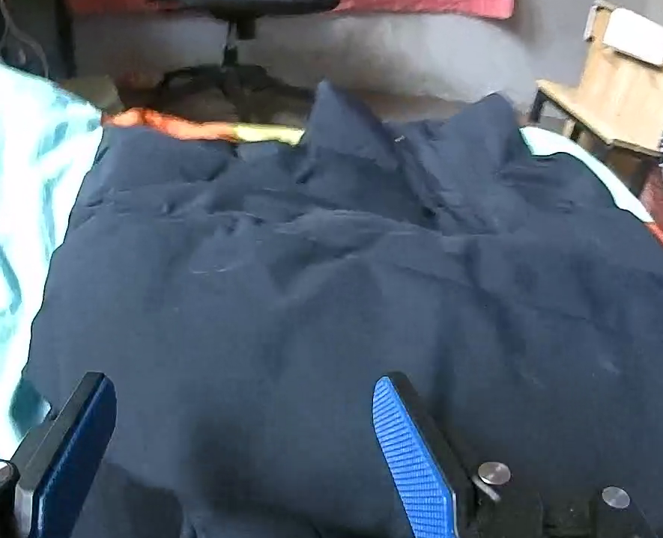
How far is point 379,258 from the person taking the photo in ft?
0.681

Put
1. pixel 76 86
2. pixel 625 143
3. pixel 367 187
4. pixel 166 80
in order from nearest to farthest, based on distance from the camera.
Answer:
pixel 367 187, pixel 76 86, pixel 625 143, pixel 166 80

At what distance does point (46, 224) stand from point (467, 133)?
375 mm

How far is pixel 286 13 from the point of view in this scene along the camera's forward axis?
110.9cm

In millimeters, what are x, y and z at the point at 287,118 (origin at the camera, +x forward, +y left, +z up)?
(1554, 143, 525)

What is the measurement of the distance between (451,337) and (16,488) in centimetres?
15.9

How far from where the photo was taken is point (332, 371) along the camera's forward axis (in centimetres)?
16.8

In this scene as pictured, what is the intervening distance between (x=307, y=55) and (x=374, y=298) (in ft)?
5.777

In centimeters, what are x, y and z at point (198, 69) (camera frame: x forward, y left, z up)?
(144.0, 43.7, 69.1)

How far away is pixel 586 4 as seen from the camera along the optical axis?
177.6cm

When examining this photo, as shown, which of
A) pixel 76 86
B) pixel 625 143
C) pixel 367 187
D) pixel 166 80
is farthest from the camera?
pixel 166 80

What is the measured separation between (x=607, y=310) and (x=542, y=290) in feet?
0.135

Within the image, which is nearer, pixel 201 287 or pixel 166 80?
pixel 201 287

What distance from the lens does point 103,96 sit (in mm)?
776

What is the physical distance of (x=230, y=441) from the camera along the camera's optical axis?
152 mm

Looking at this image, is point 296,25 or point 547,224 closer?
point 547,224

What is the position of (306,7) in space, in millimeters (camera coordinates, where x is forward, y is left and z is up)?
(1100, 40, 698)

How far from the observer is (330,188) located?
322 mm

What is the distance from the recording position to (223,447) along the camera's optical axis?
0.151 m

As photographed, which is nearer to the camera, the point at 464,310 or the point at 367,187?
the point at 464,310

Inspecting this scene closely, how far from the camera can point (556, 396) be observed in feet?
0.571

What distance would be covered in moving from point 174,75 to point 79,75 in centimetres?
41.6

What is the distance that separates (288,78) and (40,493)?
74.31 inches
